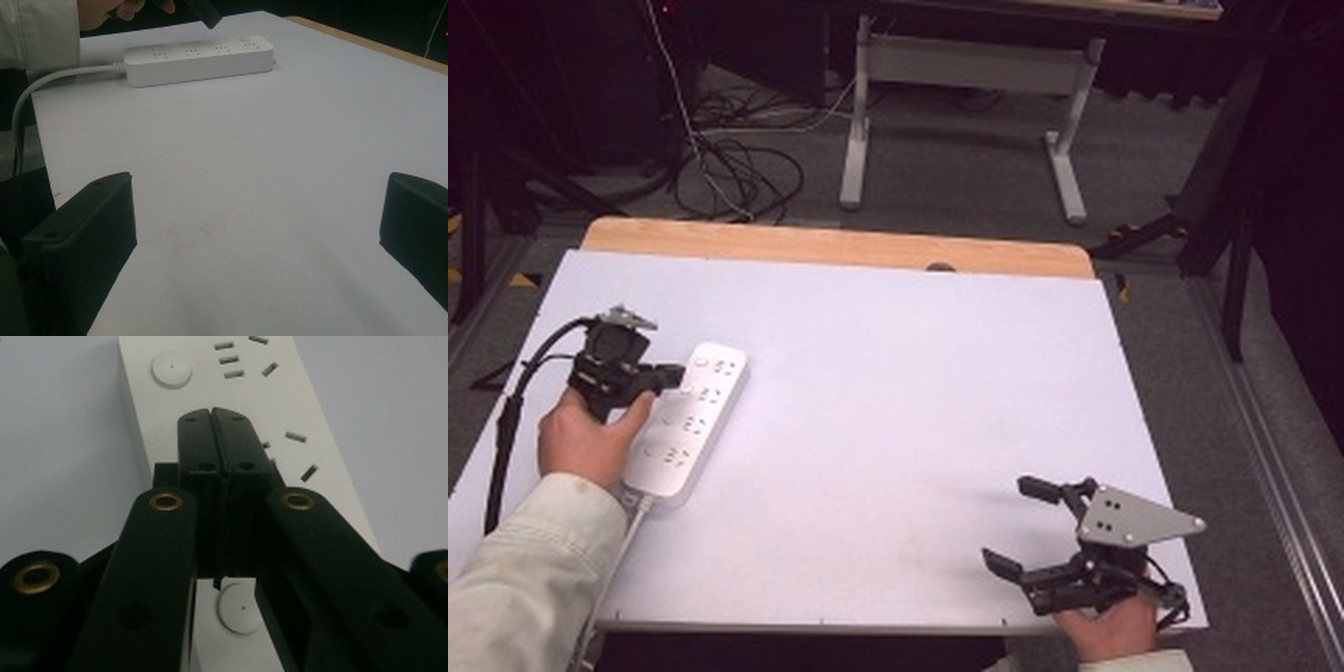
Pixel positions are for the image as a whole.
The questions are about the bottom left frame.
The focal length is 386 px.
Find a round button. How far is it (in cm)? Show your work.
Position in the image: (173, 370)
Edge pixels: (152, 369), (191, 369)
Size in pixels = 191 - 152 = 39 px
True size: about 1.4 cm
Depth = focal length * true size / size in pixels = 386 * 1.4 / 39 = 13.9 cm
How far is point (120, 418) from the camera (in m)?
0.165
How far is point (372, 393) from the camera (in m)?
0.186
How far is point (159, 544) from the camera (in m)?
0.065
